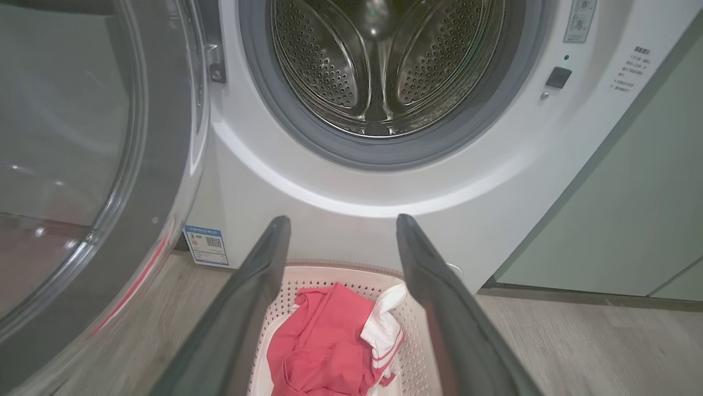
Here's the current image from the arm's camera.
1. Is the spot at pixel (217, 88) or is the spot at pixel (221, 274) the farther one from the camera?
the spot at pixel (221, 274)
2. I'd like the distance from the camera to the spot at pixel (602, 39).
approx. 28.4cm
3. What's the depth to the spot at pixel (117, 197)?
approx. 23.0cm
4. Need depth of the spot at pixel (611, 75) from the camera.
approx. 29.5cm
5. Estimate depth: the spot at pixel (460, 220).
approx. 45.6cm
6. Quick one: depth of the spot at pixel (590, 102)?
approx. 31.7cm
7. Kindly provide the distance between the spot at pixel (117, 197) and the spot at pixel (460, 220).
approx. 45.4cm
8. If you measured straight from the spot at pixel (217, 88) to the spot at pixel (611, 75) with a ruler, what would you get?
approx. 47.9cm
